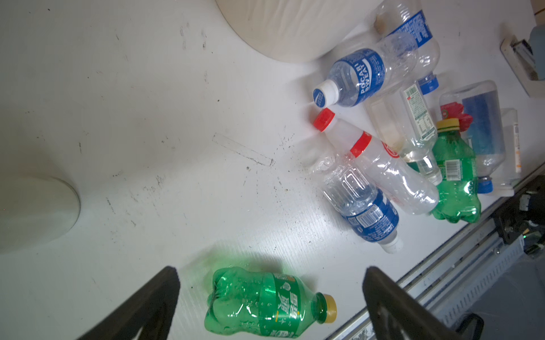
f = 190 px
So that the arms' paths don't cross, which object should the left-hand arm in the image handle, the Pocari Sweat bottle seen at (360, 202) or the green bottle seen at (262, 303)?
Answer: The green bottle
In top-left-origin pixel coordinates, would checking whether the y of the Pocari Sweat bottle seen at (360, 202) is below the y of the green bottle seen at (262, 303) numerically return true?
Answer: Yes
Turn the photo upside down with a half-turn. Is the green bottle seen at (262, 303) then to the left or right of the labelled bottle seen at (375, 67)?
Answer: Right
Taking the top-left corner as the origin, which would have the maximum y pixel coordinate, the Pocari Sweat bottle seen at (360, 202) or the green bottle seen at (262, 303)?
Answer: The green bottle
